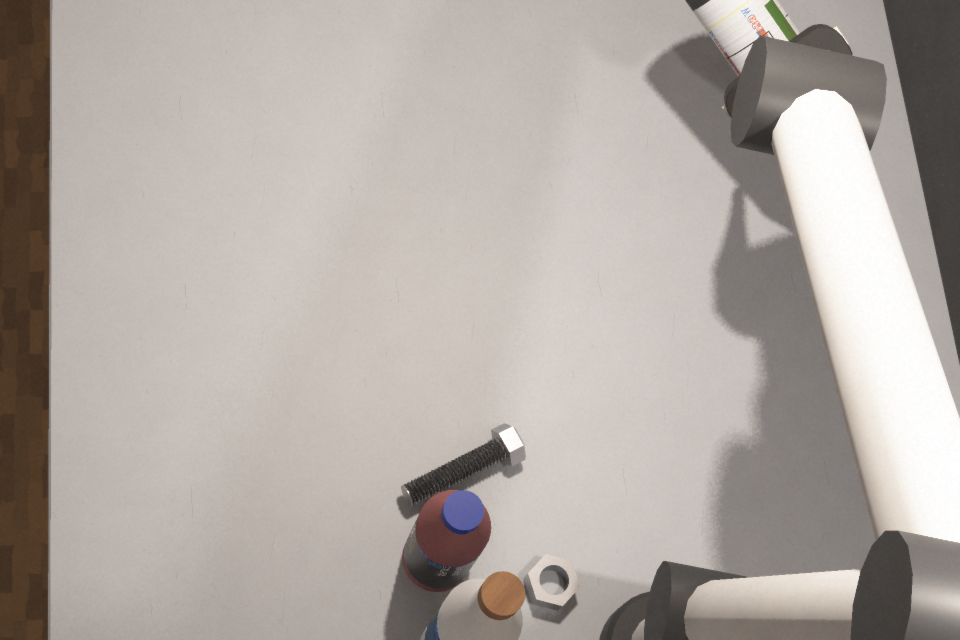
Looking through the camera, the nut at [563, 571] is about 4.2 ft away.
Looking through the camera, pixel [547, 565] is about 4.2 ft away.
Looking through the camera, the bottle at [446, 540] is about 3.8 ft away.
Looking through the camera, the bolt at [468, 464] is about 4.3 ft away.
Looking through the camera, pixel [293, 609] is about 4.1 ft away.
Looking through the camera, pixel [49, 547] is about 4.1 ft away.
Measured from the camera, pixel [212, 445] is 4.3 ft away.
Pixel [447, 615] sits 3.7 ft from the camera.
